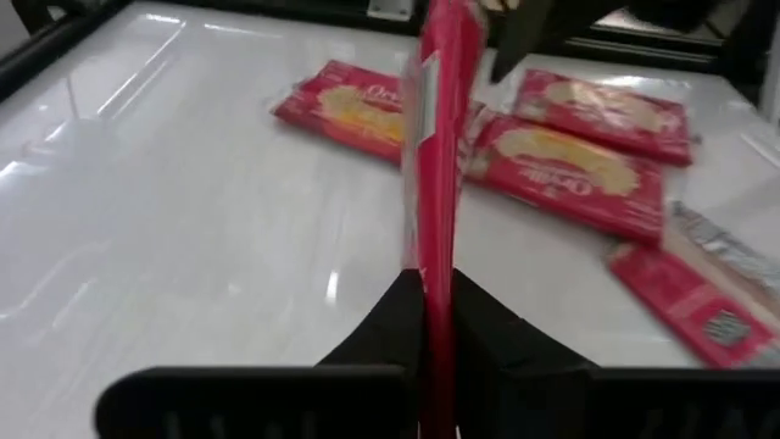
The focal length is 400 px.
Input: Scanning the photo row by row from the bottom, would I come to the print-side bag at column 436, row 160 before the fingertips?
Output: no
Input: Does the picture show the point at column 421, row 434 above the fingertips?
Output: no
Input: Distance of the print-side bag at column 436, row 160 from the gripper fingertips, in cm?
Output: 3.6
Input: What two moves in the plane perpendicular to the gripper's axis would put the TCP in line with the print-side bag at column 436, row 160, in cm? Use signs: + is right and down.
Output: 0.2, -3.5
